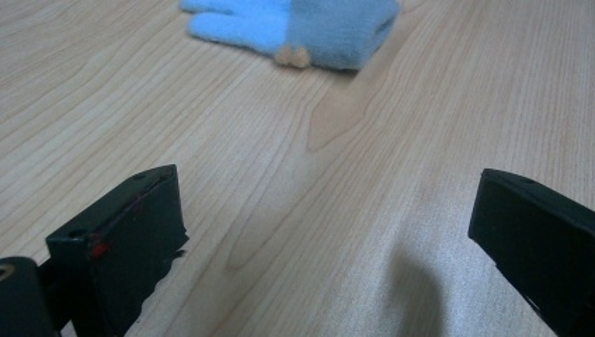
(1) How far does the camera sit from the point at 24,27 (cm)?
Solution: That's 17.6 cm.
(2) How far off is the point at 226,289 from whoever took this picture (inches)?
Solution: It's roughly 4.0 in from the lens.
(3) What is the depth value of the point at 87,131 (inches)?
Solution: Estimated at 5.3 in.
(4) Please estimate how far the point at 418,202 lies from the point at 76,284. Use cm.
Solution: It comes to 11.1 cm.
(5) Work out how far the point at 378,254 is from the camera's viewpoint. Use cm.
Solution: Roughly 10.9 cm.
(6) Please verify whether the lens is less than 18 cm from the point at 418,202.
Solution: Yes.
